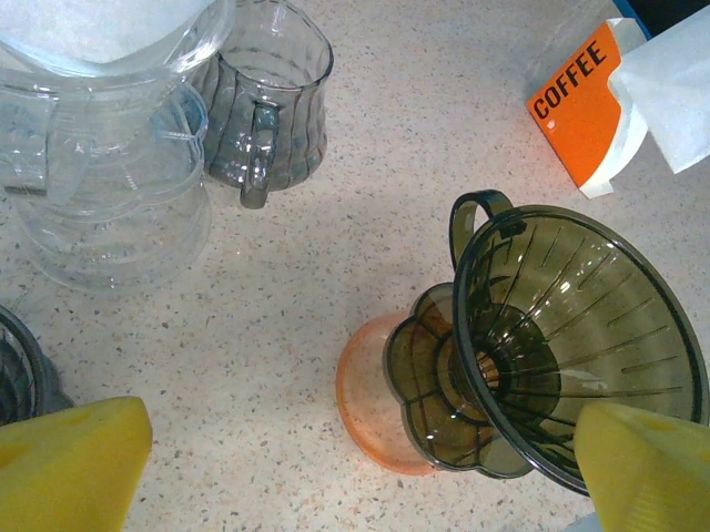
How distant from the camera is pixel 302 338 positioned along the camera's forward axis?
0.944 feet

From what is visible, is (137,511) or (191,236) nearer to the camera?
(137,511)

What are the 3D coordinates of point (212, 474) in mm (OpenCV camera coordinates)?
(-79, 116, 238)

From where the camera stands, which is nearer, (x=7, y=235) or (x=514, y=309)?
(x=514, y=309)

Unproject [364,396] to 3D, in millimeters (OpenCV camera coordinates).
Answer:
(6, 86, 284)

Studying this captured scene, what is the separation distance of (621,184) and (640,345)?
0.385m

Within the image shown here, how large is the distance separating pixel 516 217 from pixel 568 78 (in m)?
0.348

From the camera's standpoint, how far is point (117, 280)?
263 mm

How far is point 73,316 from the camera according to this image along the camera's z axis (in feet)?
0.812

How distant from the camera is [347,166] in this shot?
36.3 centimetres

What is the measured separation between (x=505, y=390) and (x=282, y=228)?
0.188m

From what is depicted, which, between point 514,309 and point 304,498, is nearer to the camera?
point 514,309

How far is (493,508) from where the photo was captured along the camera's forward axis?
28.3 centimetres

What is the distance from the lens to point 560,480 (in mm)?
125

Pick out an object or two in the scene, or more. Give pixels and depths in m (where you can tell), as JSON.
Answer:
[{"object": "orange box", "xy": [582, 111], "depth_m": 0.429}, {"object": "small ribbed glass jug", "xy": [267, 111]}, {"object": "clear glass carafe", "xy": [105, 212]}]

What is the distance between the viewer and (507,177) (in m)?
0.426

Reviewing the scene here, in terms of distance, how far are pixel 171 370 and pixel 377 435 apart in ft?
0.436

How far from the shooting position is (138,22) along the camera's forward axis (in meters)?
0.120
